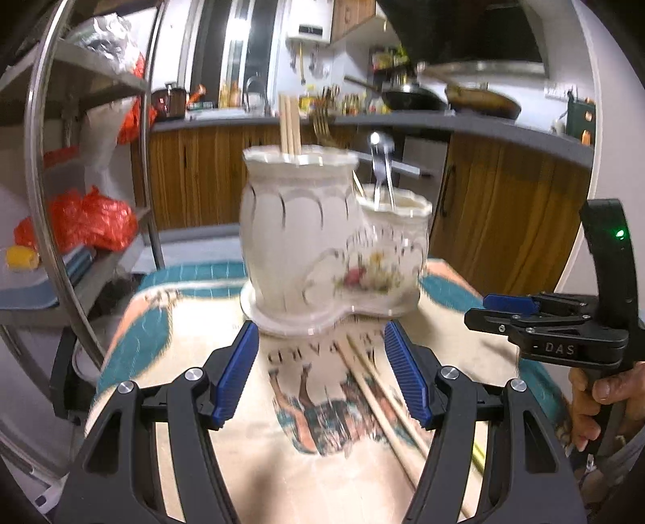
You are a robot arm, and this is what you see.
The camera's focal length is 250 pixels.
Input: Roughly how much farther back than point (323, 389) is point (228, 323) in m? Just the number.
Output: 0.050
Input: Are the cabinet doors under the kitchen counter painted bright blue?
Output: No
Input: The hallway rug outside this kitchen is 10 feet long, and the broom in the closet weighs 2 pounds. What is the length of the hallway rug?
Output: 10 feet
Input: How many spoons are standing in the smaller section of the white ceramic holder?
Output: Two
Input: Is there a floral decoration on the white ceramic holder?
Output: Yes
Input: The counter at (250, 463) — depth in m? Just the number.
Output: 0.111
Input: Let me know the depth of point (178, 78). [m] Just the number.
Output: 1.254
